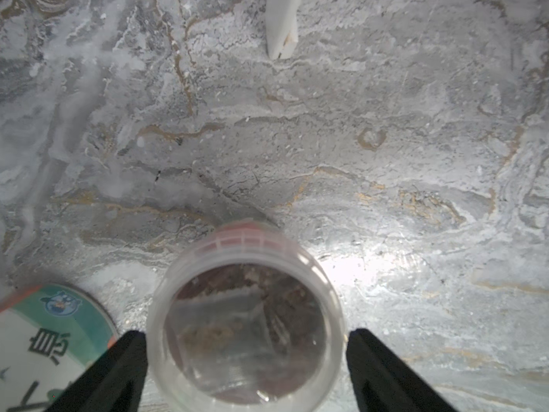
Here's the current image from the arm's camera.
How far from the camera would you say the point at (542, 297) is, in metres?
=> Close to 0.171 metres.
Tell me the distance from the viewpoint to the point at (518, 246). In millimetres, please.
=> About 163 millimetres from the camera.
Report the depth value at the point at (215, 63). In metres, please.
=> It's roughly 0.130 metres from the lens.
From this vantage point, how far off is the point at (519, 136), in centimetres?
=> 15.0 centimetres from the camera.
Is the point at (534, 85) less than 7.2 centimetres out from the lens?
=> no
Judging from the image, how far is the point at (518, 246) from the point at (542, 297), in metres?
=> Estimated: 0.035 metres.
